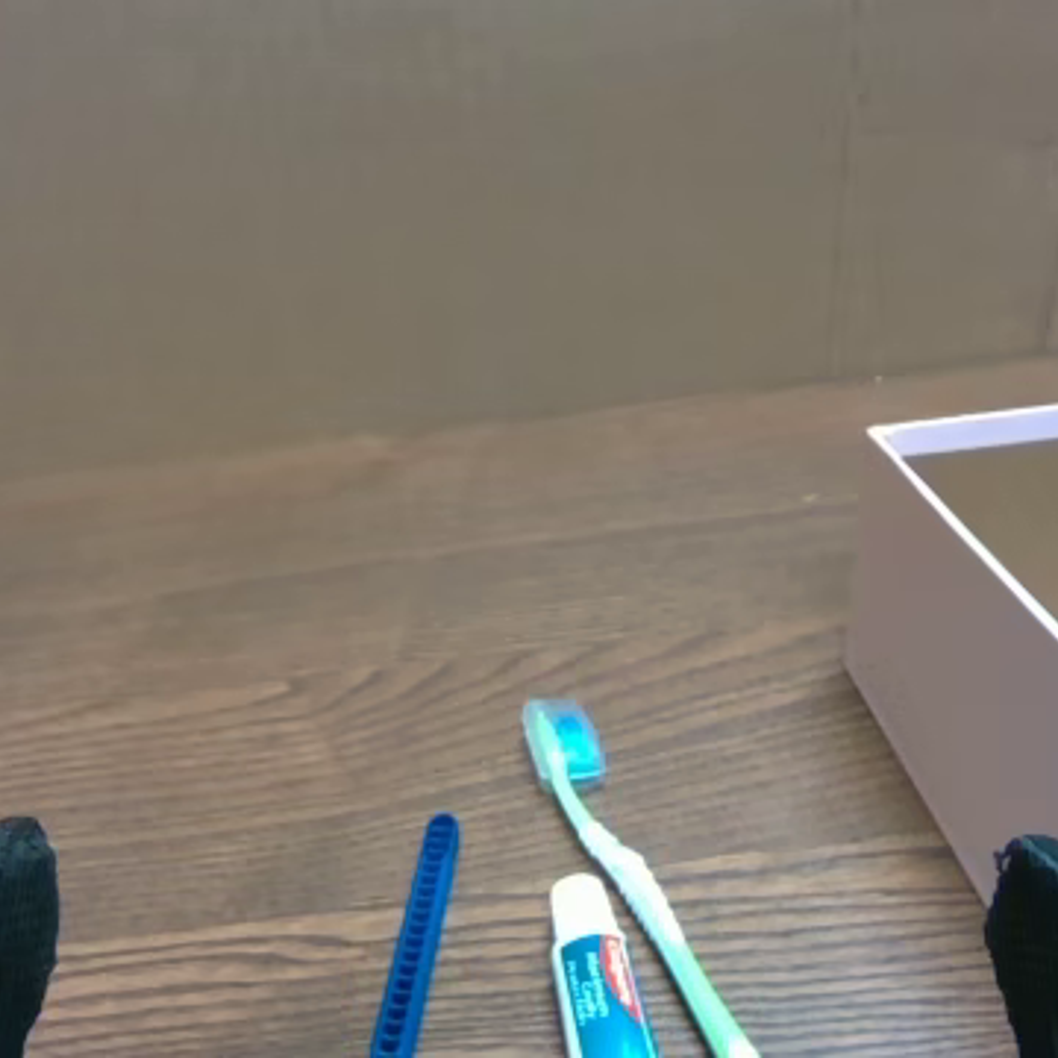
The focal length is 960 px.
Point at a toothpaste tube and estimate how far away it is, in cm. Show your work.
Location: (603, 1015)
Edge pixels: (558, 975), (630, 963)
Size in the image = √((630 − 558)² + (975 − 963)²) = 73 px
Actual size ≈ 1.9 cm
Distance = focal length × actual size / size in the image = 960 × 1.9 / 73 = 25.0 cm
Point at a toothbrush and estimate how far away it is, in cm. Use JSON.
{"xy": [565, 747], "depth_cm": 33.0}
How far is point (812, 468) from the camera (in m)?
0.52
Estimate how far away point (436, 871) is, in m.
0.30
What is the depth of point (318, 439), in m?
0.61
